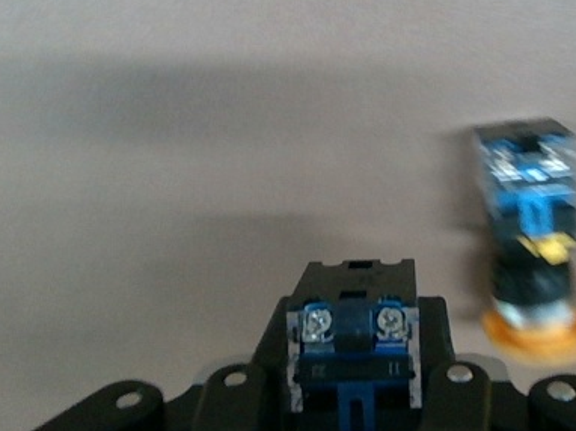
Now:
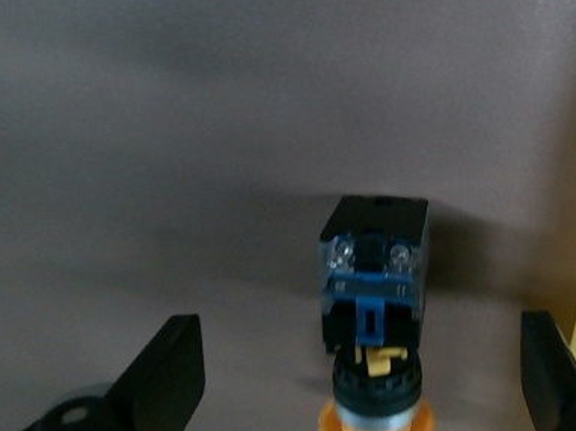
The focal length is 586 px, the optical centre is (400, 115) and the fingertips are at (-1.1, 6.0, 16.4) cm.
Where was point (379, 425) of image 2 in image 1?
[543, 312]
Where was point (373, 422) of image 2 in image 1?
[536, 310]
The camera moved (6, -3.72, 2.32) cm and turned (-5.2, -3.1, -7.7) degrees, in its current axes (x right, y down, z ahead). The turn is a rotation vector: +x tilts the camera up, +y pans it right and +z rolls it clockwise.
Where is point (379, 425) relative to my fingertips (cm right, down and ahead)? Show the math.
Match in image 1: (543, 312)
Lens distortion: small
With the camera's turn undone = (543, 312) rotated by (5.2, 3.1, 7.7) degrees = (549, 276)
Shift in x = 549 - 379 = 170 px
Pixels from centre = 549 - 400 = 149 px
Depth = (focal length * move right - pixels from centre * move ahead) / shift = (586 * 6 - 149 * 2.32) / 170 = (3516 - 345.68) / 170 = 3170.32 / 170 = 18.6 cm
Right of the camera ~ -0.7 cm
Down from the camera ~ 10.0 cm
Offset = (right, down, depth) - fingertips = (-0.7, 10.0, 18.6) - (-1.1, 6.0, 16.4) = (0.4, 4.0, 2.2) cm
Between the fingers? no
